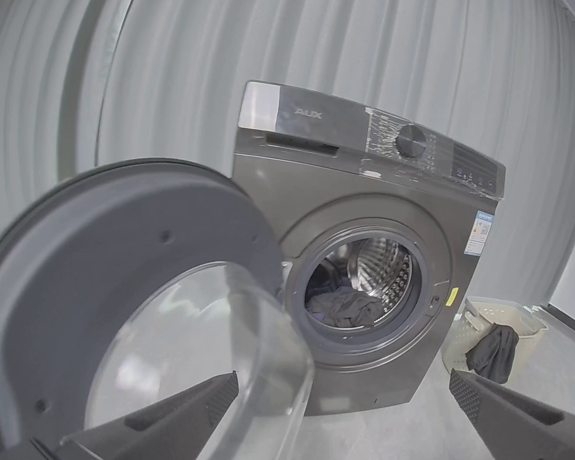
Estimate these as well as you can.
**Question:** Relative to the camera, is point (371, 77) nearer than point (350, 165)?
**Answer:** no

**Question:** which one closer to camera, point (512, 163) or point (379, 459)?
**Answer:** point (379, 459)

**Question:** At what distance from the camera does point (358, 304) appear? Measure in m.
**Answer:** 0.566 m

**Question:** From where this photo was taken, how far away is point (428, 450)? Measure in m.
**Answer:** 0.405 m

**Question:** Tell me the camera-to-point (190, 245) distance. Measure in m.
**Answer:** 0.177 m

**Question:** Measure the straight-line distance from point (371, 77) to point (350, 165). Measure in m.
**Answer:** 0.700 m

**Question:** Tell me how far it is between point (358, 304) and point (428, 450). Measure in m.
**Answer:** 0.552 m

